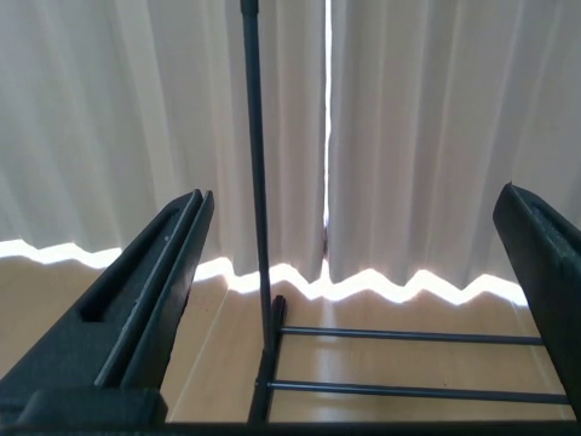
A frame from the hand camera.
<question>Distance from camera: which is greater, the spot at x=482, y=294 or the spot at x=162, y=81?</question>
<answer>The spot at x=482, y=294.</answer>
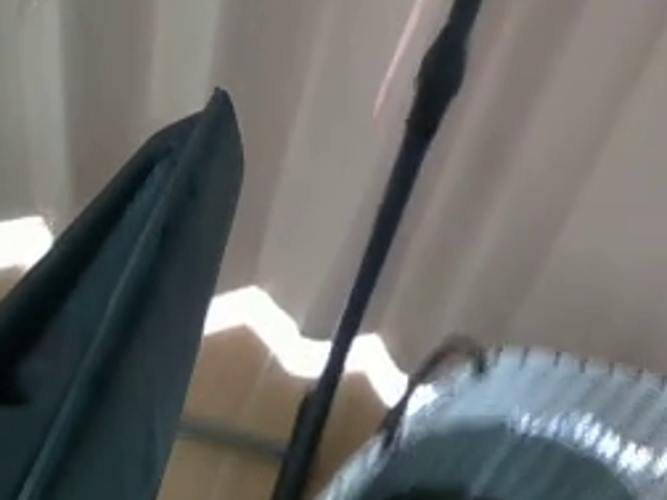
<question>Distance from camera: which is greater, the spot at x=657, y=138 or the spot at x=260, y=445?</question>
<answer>The spot at x=260, y=445.</answer>
